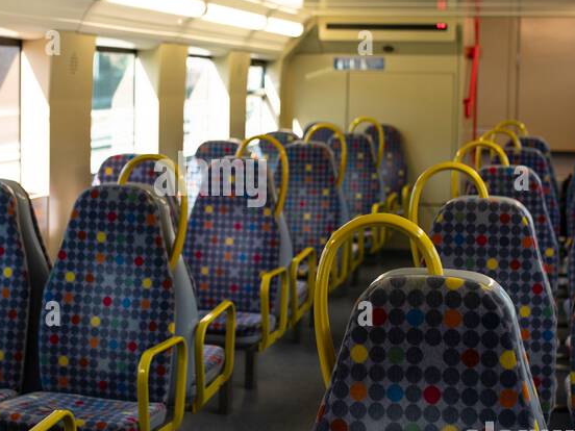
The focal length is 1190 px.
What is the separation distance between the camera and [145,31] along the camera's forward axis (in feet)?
29.8

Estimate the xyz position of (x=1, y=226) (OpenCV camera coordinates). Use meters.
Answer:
(-1.20, 0.05, 4.93)

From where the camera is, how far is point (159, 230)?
15.9ft

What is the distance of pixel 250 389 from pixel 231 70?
5761 mm

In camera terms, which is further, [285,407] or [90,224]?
[285,407]

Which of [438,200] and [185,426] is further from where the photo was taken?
[438,200]

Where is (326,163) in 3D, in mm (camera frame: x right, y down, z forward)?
(287, -383, 8917)

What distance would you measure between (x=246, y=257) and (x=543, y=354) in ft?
8.90

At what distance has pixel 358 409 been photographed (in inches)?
97.4

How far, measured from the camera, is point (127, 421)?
4474 mm

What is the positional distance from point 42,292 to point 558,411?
120 inches

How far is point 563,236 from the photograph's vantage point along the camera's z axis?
10065mm

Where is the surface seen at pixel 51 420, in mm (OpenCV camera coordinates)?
(-738, 641, 3694)

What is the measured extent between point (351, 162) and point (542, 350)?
6.75 metres

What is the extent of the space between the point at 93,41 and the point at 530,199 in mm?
3517

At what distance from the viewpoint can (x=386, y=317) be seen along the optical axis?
246cm

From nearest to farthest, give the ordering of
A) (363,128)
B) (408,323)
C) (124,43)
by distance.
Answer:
(408,323), (124,43), (363,128)

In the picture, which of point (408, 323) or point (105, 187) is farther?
point (105, 187)

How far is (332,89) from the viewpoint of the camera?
13750 mm

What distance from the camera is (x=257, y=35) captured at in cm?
1215

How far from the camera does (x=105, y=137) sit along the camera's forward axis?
32.4ft

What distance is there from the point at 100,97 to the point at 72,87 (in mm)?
1575

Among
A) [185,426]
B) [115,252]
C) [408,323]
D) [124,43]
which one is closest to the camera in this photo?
[408,323]
